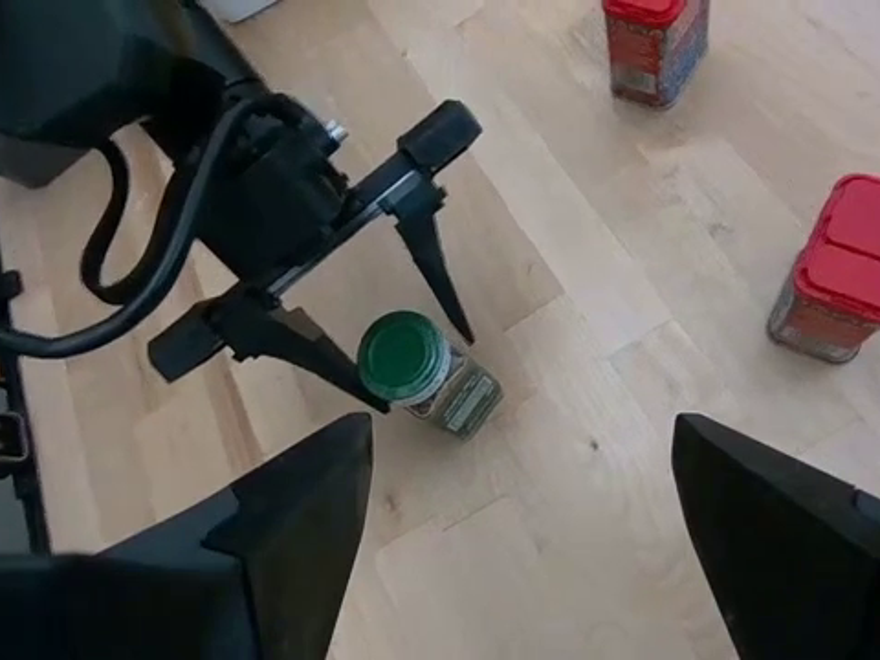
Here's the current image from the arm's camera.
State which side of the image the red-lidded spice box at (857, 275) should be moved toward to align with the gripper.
left

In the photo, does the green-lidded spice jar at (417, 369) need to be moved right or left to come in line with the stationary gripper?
right

